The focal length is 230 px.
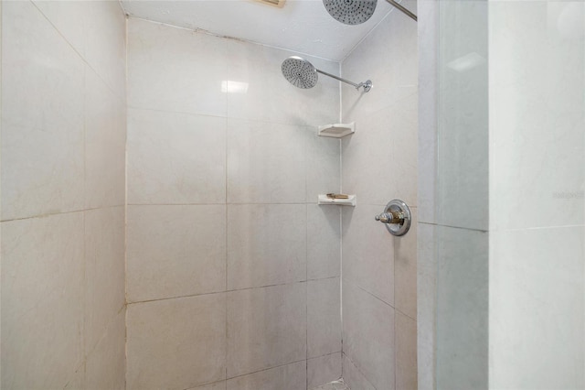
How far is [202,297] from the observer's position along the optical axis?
1.10 m

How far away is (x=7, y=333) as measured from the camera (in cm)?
38

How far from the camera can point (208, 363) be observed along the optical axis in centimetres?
110

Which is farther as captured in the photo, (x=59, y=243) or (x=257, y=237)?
(x=257, y=237)

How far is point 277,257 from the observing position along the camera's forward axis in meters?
1.22

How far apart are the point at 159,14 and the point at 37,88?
0.79 meters

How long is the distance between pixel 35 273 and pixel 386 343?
3.88 ft

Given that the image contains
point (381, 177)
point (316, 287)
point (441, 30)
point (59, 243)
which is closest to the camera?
point (441, 30)

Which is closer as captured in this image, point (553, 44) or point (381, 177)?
point (553, 44)

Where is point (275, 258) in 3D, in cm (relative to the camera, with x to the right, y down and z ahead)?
(-9, 33, 122)

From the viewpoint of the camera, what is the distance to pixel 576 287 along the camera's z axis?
1.20 feet

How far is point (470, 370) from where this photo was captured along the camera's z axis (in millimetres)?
330

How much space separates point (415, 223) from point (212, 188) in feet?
2.93

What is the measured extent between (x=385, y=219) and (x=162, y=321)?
42.0 inches

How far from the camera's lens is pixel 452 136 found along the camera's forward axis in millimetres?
353

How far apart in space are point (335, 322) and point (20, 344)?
4.15 ft

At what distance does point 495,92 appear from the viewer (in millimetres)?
312

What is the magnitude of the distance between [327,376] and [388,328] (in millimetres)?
570

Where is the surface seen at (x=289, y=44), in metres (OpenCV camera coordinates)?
(-0.02, -0.78, 1.20)

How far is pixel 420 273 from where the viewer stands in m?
0.41

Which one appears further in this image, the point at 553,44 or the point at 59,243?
the point at 59,243

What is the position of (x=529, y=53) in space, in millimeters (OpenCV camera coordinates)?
(335, -200, 329)

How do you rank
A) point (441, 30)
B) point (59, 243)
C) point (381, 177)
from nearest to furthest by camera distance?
point (441, 30) → point (59, 243) → point (381, 177)
